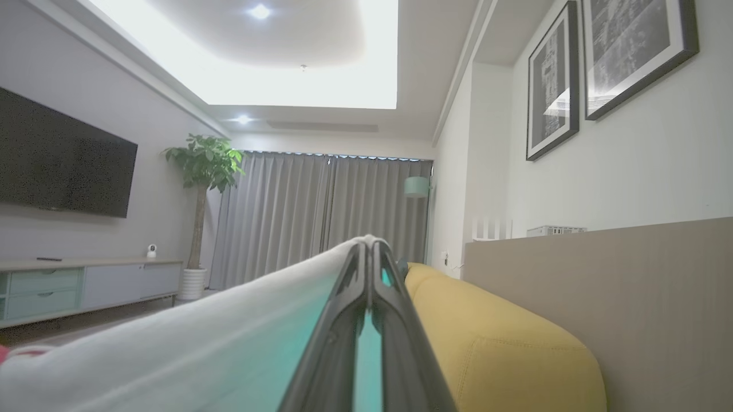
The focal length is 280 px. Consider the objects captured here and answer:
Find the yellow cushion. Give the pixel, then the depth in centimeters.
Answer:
[504, 355], 52.7 centimeters

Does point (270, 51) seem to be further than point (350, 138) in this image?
No

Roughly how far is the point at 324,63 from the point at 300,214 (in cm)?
203.4

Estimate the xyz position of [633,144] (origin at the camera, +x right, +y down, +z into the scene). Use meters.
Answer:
(0.865, -0.274, 0.880)

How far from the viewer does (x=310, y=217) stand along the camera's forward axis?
4.04 m

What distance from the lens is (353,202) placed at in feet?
13.19

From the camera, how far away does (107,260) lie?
7.327 ft

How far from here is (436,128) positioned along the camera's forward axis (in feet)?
11.64

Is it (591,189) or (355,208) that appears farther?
(355,208)

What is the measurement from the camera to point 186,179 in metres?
3.34

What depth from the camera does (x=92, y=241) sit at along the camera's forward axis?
2.37 metres

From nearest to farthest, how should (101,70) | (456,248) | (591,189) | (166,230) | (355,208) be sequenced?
1. (591,189)
2. (456,248)
3. (101,70)
4. (166,230)
5. (355,208)

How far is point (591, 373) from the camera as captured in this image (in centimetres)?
50.6

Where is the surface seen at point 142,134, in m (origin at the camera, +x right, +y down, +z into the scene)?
(-2.300, -0.962, 2.806)

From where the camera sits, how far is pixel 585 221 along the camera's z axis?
3.579 ft

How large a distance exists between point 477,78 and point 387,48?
33.87 inches

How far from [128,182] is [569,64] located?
342.5 centimetres

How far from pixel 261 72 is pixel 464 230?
2.66 meters
